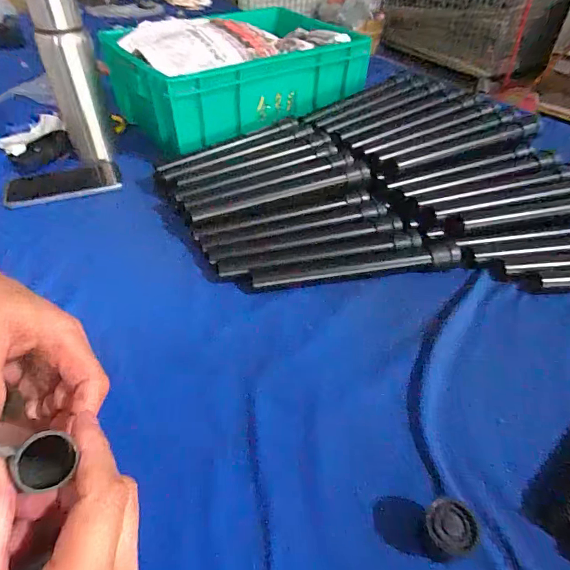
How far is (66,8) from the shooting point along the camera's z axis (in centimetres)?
53.5

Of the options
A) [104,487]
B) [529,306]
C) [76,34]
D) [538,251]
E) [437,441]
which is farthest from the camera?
[76,34]

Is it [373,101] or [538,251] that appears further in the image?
[373,101]

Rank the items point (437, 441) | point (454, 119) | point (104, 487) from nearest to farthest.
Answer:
point (104, 487) < point (437, 441) < point (454, 119)

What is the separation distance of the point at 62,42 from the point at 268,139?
0.303 m

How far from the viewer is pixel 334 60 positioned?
2.289ft

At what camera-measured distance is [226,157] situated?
0.598 meters

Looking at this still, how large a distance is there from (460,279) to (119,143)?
24.19 inches

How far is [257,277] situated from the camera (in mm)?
463

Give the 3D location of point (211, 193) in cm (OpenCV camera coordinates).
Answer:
(-9.7, -12.1, 54.2)

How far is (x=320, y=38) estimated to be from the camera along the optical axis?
2.382ft

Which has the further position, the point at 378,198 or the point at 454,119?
the point at 454,119

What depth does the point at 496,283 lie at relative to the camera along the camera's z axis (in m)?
0.471

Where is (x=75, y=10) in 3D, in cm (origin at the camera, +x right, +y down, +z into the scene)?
(-27.9, -36.5, 54.8)

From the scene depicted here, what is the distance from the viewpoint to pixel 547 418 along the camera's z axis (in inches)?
14.34

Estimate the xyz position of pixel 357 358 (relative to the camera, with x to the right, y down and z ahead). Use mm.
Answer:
(72, 74, 411)

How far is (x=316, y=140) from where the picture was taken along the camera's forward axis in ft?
2.047

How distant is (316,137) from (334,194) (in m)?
0.130

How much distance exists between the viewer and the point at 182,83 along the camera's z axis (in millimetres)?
567

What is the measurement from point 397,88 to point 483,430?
58.4 centimetres

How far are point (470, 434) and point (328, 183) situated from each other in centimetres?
34.7

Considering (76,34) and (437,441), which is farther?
(76,34)

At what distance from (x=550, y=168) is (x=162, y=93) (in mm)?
549
